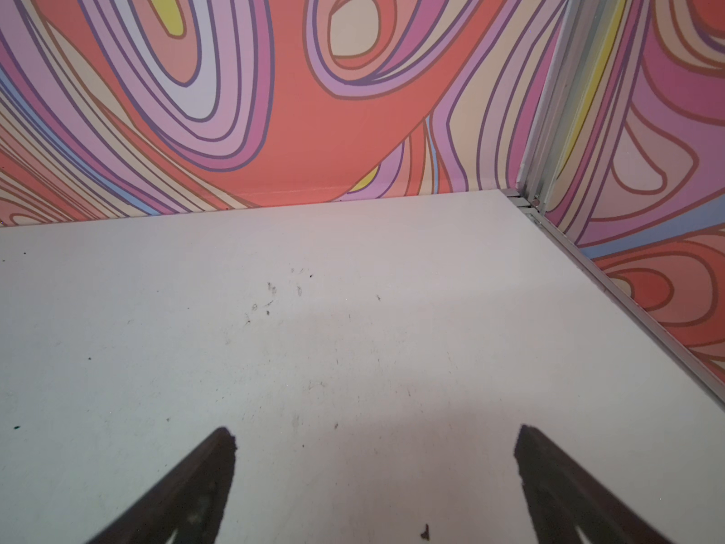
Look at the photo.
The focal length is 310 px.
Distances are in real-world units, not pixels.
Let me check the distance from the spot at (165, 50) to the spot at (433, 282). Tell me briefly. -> Around 377 mm.
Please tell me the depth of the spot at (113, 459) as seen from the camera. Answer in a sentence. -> It's about 183 mm away.
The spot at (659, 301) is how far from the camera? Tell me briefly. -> 295 mm.
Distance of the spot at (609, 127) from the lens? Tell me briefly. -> 335 mm from the camera.
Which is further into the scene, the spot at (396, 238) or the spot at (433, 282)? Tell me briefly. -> Probably the spot at (396, 238).
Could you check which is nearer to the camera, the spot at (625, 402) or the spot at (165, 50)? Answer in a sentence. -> The spot at (625, 402) is nearer the lens.
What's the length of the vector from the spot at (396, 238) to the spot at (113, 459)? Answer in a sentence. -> The distance is about 283 mm.
